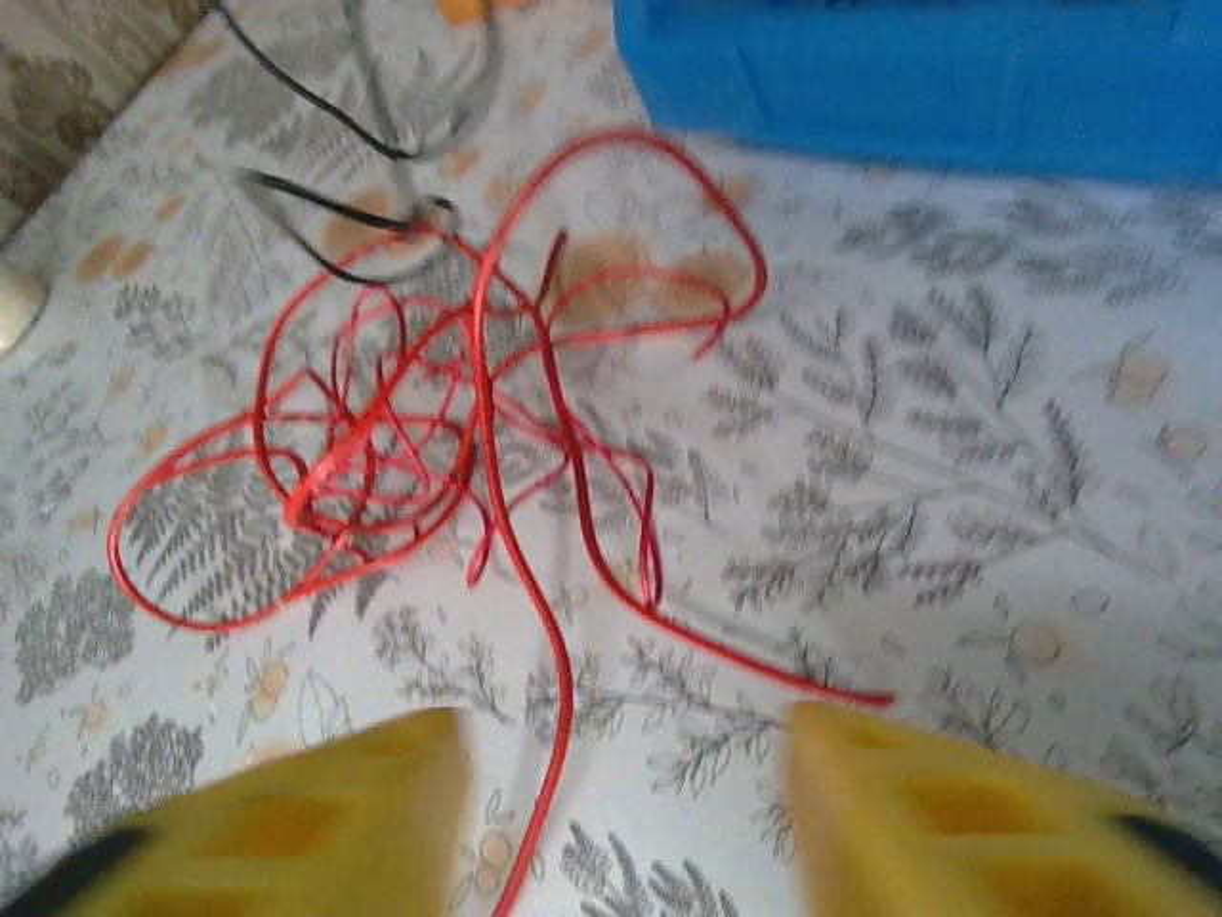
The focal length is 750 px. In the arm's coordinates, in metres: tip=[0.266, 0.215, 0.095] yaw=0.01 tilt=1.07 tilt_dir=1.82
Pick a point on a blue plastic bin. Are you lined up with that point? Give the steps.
Blue plastic bin: pixel (1041, 86)
Spot straight below the gripper: (779, 819)
Gap right in the image ~ 0.088 m
Gap up in the image ~ 0.135 m
Image right, in the arm's axes = (cos(yaw), sin(yaw)) = (cos(0.01), sin(0.01)) = (1.000, 0.010)
Image up, in the arm's axes = (-sin(yaw), cos(yaw)) = (-0.010, 1.000)
Move = gap right * image right + gap up * image up = 0.088 * (1.000, 0.010) + 0.135 * (-0.010, 1.000) = (0.087, 0.136) m
New position = tip + move = (0.266, 0.215) + (0.087, 0.136) = (0.353, 0.351) m
Length of the move = sqrt(0.087**2 + 0.136**2) = 0.161 m
Lined up (within 0.02 m)? 0.161 >= 0.02, so no
